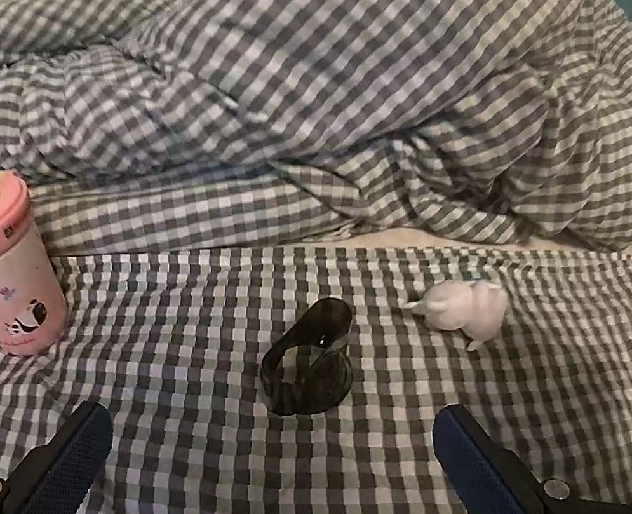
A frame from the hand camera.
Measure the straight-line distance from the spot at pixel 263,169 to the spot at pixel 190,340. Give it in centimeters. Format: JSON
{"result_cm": 16}
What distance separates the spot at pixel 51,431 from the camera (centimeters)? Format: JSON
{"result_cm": 20}
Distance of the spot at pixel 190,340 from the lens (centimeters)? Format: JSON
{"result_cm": 27}
